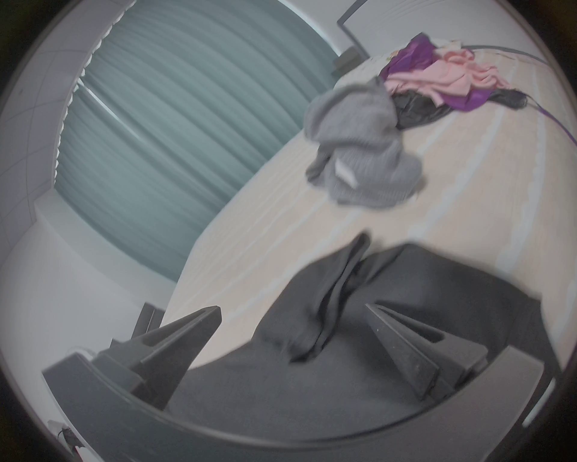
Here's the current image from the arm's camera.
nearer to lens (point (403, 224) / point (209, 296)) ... point (403, 224)
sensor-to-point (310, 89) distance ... 0.98 m
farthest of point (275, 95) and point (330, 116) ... point (275, 95)
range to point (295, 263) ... 0.21 m
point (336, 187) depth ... 0.19 m
